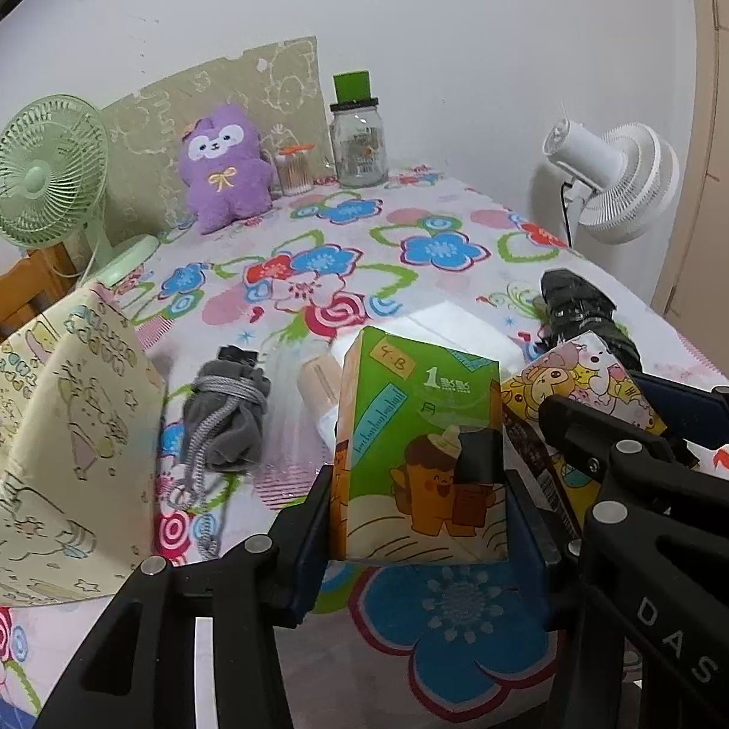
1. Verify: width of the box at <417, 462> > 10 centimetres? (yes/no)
no
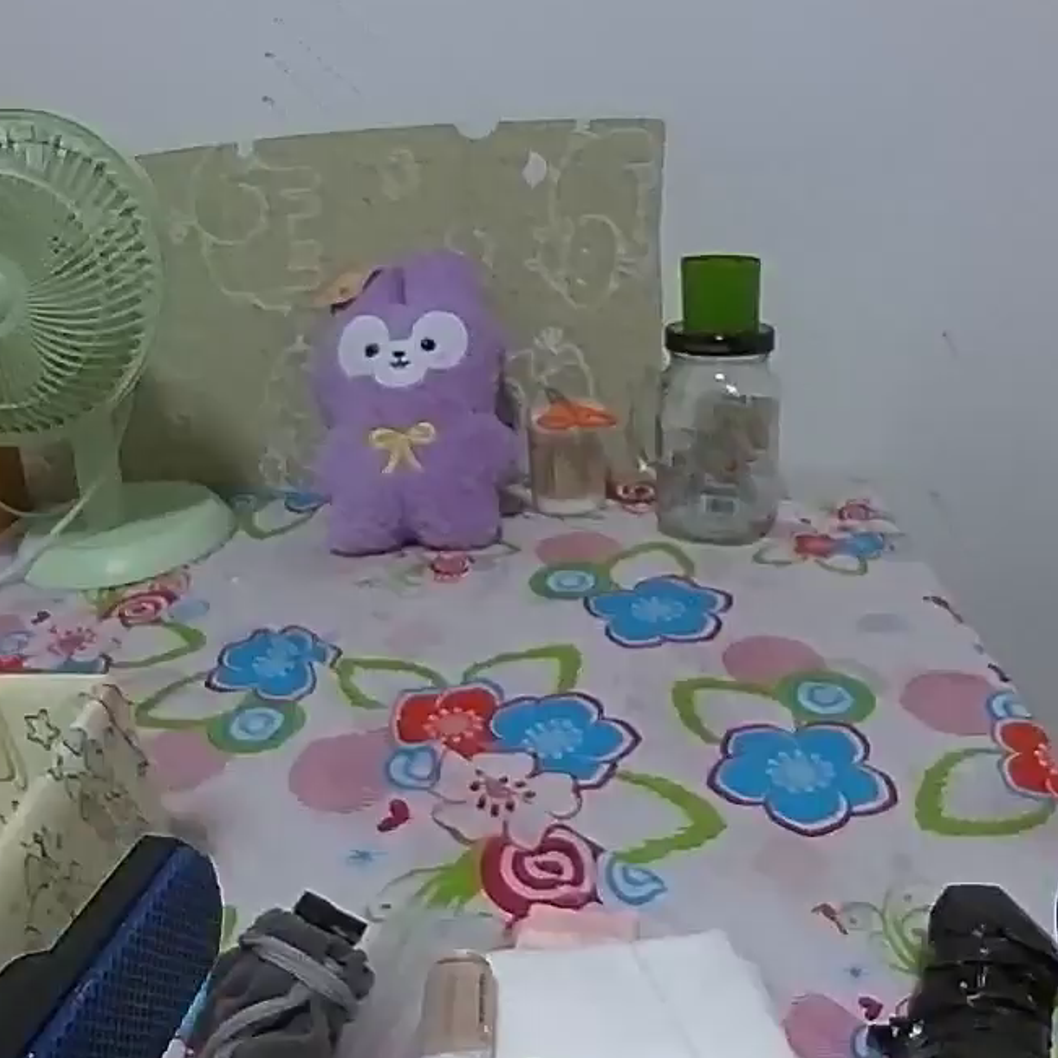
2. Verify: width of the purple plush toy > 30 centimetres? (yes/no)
no
